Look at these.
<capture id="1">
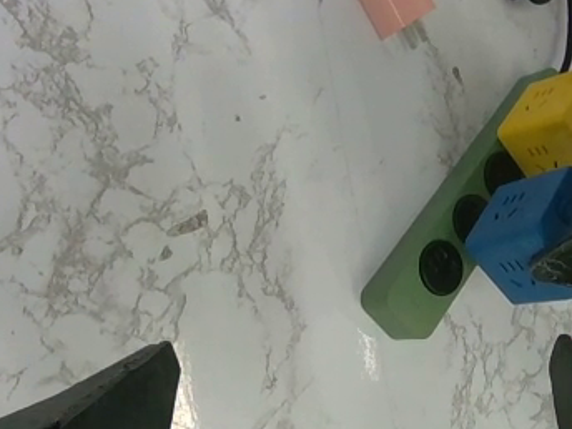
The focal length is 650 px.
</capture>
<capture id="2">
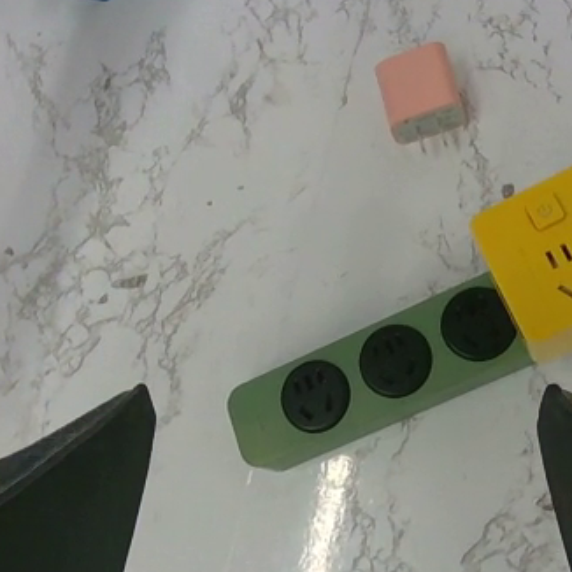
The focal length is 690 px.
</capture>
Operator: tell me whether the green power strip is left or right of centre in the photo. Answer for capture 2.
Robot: right
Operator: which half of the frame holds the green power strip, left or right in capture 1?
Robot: right
